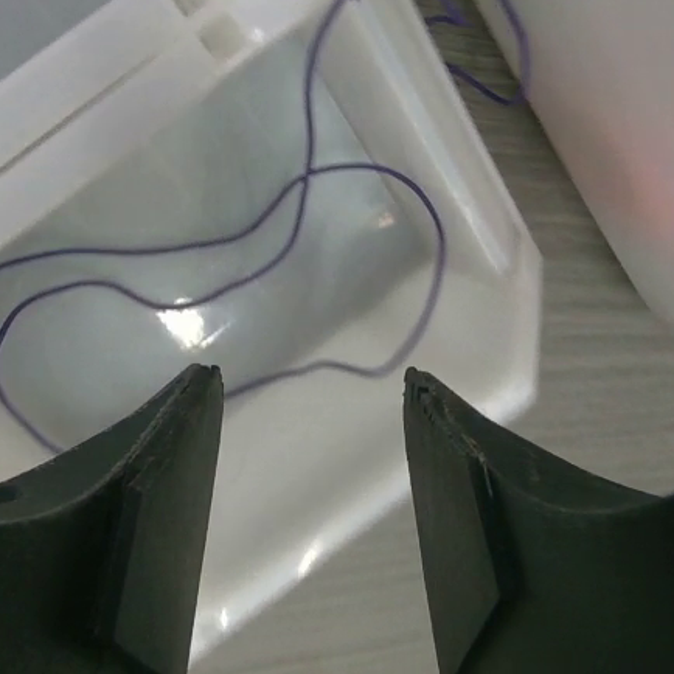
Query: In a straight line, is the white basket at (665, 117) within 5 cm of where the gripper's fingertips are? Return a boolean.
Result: False
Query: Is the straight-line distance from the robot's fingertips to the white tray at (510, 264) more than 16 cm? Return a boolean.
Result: False
